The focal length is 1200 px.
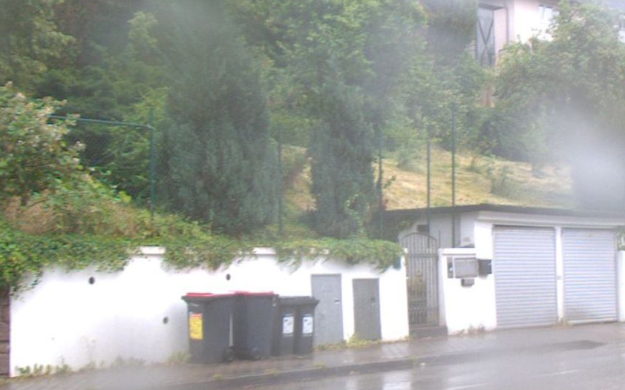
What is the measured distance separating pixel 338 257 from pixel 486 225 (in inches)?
191

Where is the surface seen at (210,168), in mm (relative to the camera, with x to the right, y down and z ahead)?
(-1649, -410, 19756)

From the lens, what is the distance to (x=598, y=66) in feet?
119

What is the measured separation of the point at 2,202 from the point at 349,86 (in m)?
7.56

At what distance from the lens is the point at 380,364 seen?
18.3m

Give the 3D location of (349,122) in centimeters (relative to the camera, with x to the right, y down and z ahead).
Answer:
(71, -128, 2231)

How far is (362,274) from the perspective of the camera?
21827 millimetres

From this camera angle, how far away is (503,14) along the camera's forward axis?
6971 centimetres

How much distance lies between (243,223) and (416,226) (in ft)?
22.5

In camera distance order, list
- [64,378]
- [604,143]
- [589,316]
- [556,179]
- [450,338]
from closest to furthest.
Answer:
[64,378] < [450,338] < [589,316] < [604,143] < [556,179]

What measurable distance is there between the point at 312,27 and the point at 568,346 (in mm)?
8219

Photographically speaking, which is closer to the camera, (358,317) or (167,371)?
(167,371)

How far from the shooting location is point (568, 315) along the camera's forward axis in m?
26.8

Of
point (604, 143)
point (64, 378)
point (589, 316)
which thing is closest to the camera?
point (64, 378)

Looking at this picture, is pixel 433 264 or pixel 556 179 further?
pixel 556 179

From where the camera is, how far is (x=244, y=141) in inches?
801

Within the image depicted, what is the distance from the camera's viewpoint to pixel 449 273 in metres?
23.9

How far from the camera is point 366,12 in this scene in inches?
1012

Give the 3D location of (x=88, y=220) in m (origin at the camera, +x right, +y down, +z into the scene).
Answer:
(-3.26, 0.36, 17.91)

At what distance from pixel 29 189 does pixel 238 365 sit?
383 cm

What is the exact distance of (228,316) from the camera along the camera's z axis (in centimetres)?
1840

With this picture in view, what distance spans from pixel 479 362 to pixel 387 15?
6.98 meters

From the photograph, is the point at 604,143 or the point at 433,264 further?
the point at 604,143
